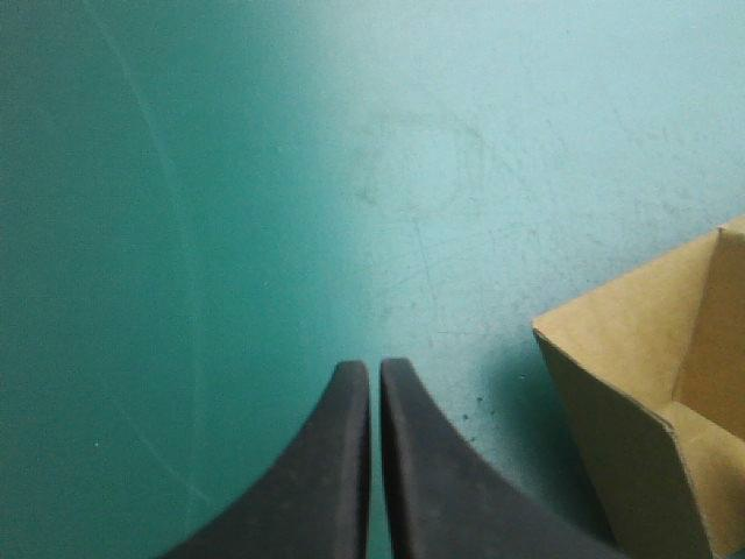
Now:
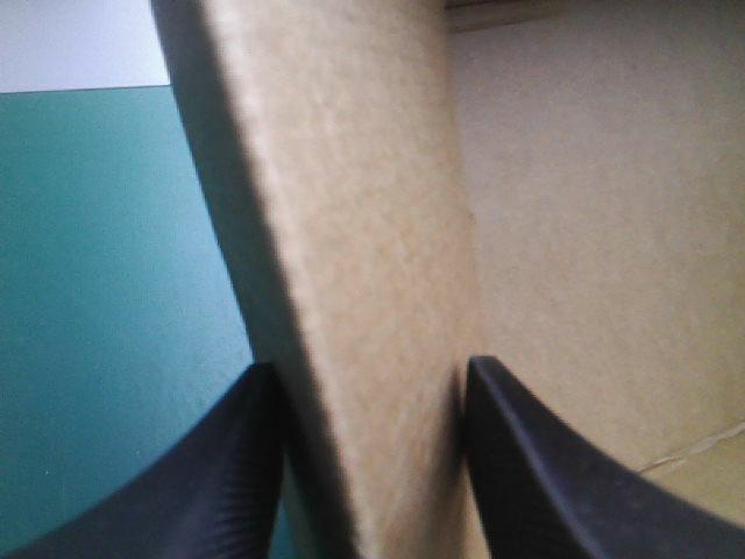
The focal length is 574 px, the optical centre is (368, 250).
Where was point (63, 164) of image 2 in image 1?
out of view
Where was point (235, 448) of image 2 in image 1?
on the gripper
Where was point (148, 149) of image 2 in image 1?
out of view
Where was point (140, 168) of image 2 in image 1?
out of view
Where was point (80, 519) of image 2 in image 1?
on the gripper
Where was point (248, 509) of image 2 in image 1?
on the gripper
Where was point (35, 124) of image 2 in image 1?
out of view
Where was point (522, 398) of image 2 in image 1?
on the gripper
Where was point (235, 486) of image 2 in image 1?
on the gripper
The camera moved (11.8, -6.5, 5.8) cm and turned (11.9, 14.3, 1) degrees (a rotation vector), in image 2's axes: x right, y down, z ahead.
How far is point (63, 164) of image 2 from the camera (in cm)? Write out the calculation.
Match in image 1: out of view, so can't triangulate
Depth by eye ≈ 40.4 cm
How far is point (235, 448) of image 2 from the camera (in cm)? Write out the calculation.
Match in image 1: it moves with the camera, so can't triangulate
Depth by eye ≈ 8.5 cm
